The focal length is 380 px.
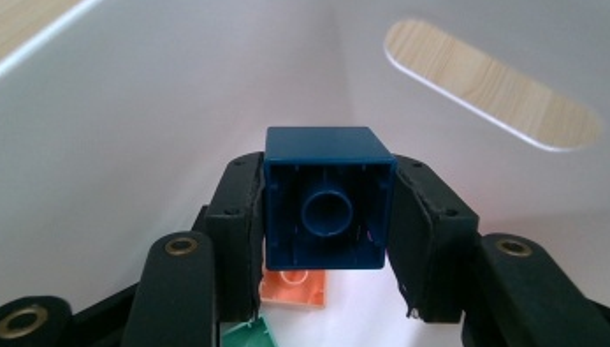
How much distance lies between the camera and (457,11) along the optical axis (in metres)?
0.13

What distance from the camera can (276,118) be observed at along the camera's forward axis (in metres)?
0.20

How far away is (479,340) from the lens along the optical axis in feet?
0.22

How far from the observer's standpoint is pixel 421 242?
0.250 ft

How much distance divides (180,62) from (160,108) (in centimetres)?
1.6

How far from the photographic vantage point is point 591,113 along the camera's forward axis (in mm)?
132

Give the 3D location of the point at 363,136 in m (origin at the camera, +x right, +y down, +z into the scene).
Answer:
(0.015, -0.010, 0.101)

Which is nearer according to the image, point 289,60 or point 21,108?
point 21,108

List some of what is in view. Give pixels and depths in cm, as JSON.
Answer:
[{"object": "dark blue plastic building brick", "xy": [326, 196], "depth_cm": 9.8}]

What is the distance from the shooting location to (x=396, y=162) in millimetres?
87

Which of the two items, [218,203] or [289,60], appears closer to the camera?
[218,203]

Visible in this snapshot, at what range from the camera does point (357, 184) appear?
0.317 feet

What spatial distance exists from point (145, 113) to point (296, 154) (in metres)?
0.06

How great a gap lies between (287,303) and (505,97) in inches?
8.33

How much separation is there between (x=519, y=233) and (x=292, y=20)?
146mm

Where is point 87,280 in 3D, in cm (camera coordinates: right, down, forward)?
(-8.2, 4.0, 14.0)

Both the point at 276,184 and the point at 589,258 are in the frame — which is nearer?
the point at 276,184

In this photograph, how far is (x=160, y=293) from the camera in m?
0.06
